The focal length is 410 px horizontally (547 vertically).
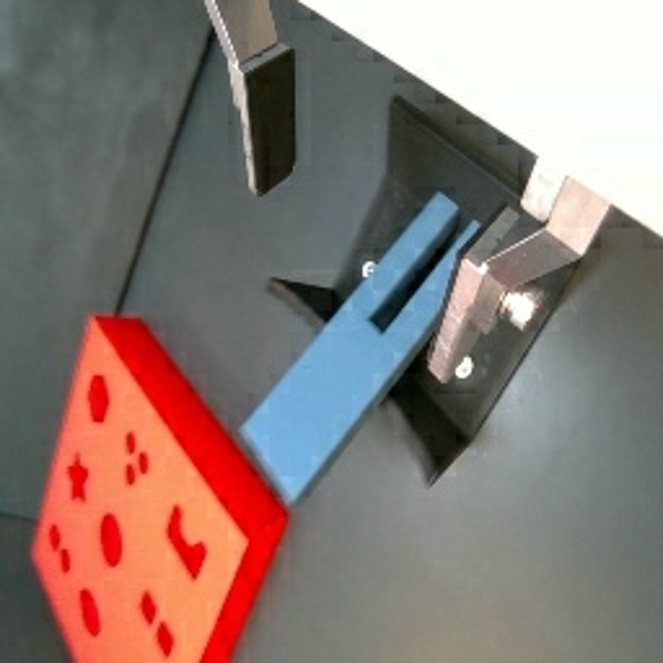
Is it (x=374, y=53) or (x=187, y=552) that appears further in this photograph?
(x=187, y=552)

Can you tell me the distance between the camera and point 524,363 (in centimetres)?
23.0

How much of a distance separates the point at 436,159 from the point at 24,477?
1.761 feet

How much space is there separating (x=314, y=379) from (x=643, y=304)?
0.168 meters

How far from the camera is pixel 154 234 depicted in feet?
1.334

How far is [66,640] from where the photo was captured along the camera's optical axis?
0.447 metres

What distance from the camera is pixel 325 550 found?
0.986 ft

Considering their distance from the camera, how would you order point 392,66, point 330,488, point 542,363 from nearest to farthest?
point 542,363 < point 392,66 < point 330,488

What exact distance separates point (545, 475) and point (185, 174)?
0.346 metres

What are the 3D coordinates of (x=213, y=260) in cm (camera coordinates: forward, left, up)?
(36.3, 9.8, 4.9)

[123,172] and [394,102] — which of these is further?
[123,172]

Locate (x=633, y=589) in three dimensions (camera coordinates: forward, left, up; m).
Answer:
(0.204, -0.157, -0.097)

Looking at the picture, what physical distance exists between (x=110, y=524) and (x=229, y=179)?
26.3 cm

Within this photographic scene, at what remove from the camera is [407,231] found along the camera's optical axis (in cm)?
23.0

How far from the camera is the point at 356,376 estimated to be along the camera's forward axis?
0.203 m

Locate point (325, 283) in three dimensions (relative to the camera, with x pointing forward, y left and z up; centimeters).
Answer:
(30.1, -0.1, 2.8)

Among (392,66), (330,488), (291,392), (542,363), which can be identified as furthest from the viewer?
(330,488)

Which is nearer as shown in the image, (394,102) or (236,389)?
(394,102)

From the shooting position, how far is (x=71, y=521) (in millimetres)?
396

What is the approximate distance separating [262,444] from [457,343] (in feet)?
0.353

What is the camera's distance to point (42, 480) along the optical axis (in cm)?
49.2

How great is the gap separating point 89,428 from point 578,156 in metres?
0.418

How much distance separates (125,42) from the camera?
0.346 meters
